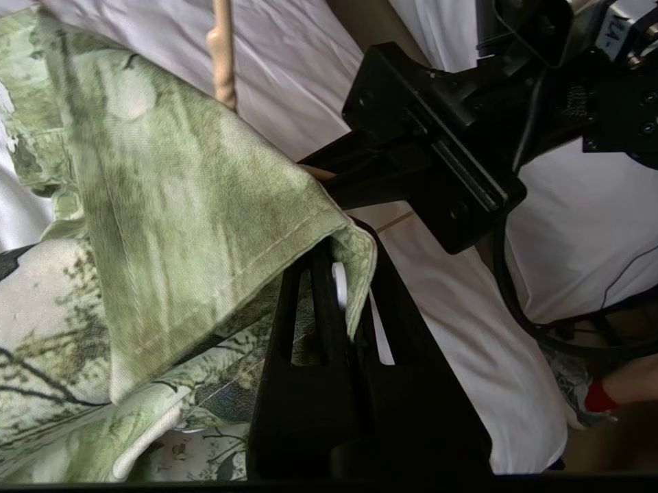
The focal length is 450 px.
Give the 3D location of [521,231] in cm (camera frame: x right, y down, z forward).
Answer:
(44.8, -3.6, 109.4)

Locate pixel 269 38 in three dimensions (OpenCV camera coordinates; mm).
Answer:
(-78, -263, 563)

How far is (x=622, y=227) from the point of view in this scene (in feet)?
3.131

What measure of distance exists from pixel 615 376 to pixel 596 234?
0.453m

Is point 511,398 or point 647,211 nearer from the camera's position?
point 511,398

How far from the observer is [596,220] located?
0.980 m

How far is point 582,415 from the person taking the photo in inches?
49.46

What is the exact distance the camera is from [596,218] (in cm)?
97.9

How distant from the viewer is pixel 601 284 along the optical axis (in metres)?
1.016

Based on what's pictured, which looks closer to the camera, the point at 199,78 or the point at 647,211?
the point at 199,78

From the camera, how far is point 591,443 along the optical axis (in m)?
1.242

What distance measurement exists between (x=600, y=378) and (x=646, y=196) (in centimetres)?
57.8

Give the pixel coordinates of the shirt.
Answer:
[183, 226]

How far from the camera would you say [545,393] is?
0.524 metres

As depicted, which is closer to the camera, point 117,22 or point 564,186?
point 117,22

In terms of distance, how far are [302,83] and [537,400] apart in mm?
459

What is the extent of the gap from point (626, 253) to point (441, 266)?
24.39 inches

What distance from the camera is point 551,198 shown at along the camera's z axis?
3.380 ft
